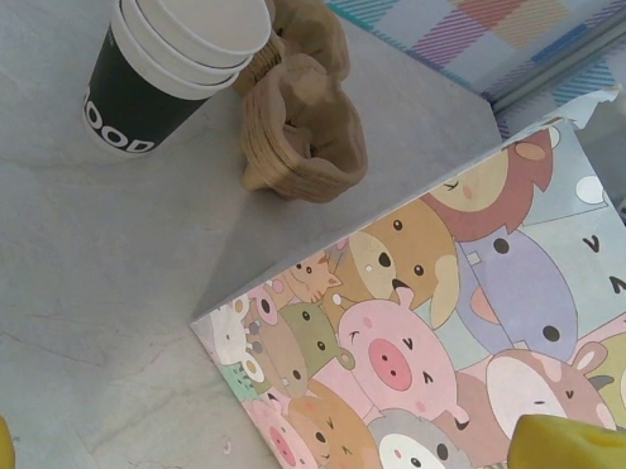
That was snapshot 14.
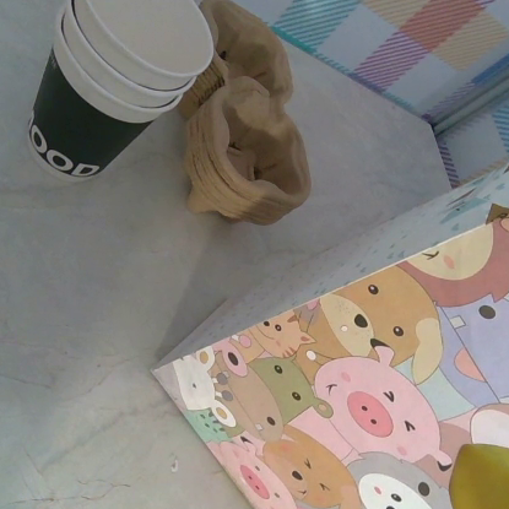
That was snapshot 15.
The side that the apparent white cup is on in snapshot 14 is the left.
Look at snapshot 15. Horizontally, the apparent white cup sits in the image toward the left.
